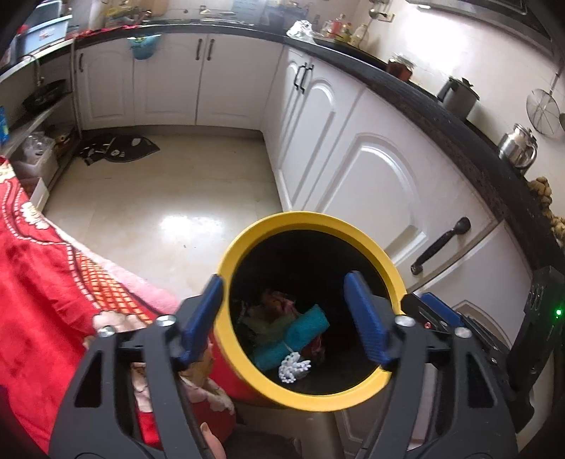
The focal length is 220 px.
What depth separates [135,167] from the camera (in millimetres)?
948

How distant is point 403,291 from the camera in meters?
0.28

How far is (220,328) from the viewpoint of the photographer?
0.19m

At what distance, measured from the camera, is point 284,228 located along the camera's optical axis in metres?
0.30

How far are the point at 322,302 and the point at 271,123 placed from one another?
3.283ft

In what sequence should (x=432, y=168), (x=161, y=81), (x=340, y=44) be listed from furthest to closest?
(x=161, y=81), (x=340, y=44), (x=432, y=168)

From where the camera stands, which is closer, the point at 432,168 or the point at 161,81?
the point at 432,168

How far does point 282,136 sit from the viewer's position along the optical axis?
0.91 metres

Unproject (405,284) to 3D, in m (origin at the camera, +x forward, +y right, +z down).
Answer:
(0.313, 0.203, 0.091)

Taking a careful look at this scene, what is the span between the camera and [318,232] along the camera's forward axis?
32.9 cm

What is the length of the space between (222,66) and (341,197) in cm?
98.8

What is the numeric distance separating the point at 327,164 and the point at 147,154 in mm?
1043

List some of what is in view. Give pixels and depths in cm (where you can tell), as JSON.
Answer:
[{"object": "dark mat", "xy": [119, 148], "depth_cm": 96.4}, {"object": "teal wrapper", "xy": [293, 335], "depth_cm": 33.0}, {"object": "red patterned garment", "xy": [41, 276]}]

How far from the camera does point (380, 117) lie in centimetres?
35.6

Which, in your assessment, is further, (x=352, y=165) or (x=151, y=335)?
(x=352, y=165)

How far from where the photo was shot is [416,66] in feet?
2.31

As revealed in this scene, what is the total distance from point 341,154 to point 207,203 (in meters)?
0.67

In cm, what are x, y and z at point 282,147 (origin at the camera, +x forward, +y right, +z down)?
(91.2, 0.2, -36.1)
